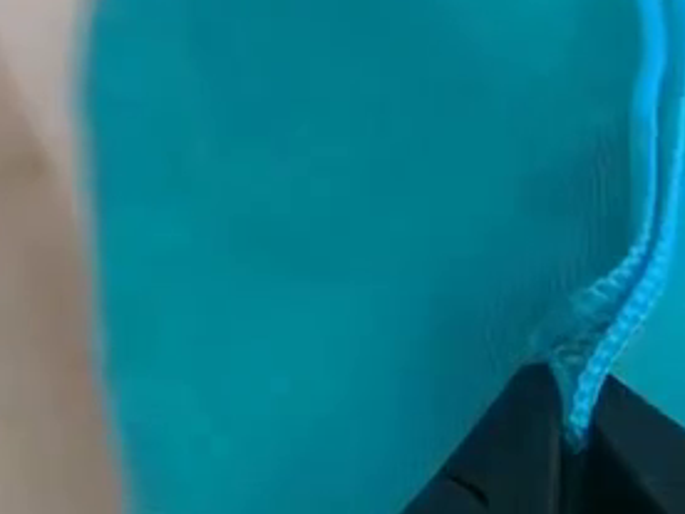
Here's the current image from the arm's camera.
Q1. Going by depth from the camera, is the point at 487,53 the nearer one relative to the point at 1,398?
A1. Yes

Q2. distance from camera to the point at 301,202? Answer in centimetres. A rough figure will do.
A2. 16 centimeters

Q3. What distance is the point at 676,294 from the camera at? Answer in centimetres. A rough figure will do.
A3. 17 centimeters

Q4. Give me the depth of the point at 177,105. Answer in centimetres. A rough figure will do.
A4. 17 centimeters

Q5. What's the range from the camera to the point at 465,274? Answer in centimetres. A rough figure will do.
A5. 15 centimeters

